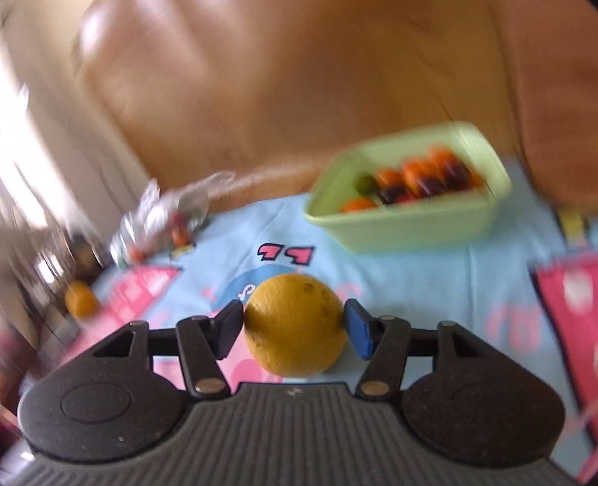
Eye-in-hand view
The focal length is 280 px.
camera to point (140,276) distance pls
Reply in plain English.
The depth of point (140,276) is 432mm.
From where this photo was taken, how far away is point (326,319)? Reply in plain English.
Point (326,319) sits 125mm from the camera.
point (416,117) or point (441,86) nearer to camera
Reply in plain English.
Of point (416,117) and point (441,86), the one in front from the camera's view is point (441,86).
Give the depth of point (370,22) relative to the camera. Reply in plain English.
In this image, the depth of point (370,22) is roughly 242mm.
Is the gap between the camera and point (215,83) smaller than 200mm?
Nope.
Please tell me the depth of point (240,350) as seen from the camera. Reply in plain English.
The range from the camera to point (240,350) is 208mm.
